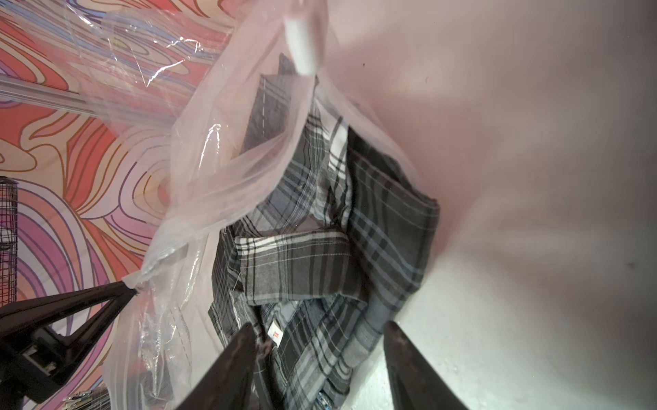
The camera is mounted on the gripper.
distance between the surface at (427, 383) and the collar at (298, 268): 109 millimeters.
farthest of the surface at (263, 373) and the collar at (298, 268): The surface at (263, 373).
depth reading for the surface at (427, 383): 65 millimeters.
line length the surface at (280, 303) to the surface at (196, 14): 400 millimeters.
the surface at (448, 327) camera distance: 120 millimeters.
